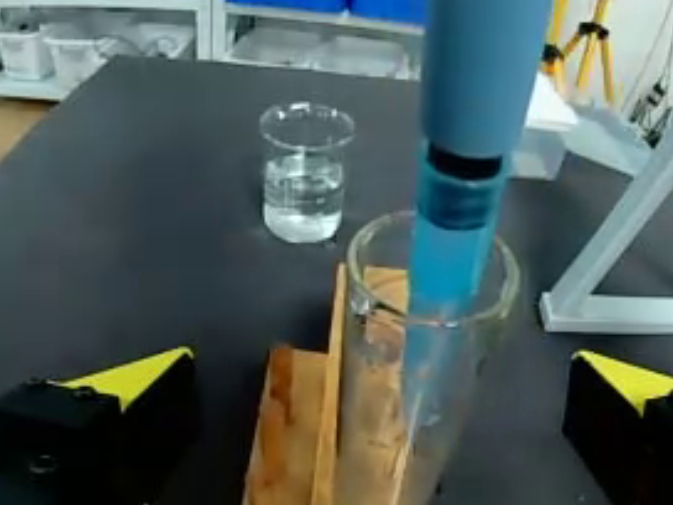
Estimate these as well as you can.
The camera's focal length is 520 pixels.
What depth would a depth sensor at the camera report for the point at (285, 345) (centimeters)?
28.9
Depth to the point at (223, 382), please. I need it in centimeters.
28.4
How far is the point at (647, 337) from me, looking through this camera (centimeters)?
32.0
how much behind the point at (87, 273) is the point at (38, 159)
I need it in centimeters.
9.5
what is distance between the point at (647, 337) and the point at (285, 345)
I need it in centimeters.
24.7
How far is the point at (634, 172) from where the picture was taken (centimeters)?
46.1
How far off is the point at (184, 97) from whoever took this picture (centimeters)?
54.2
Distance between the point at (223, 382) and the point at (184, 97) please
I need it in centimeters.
36.8
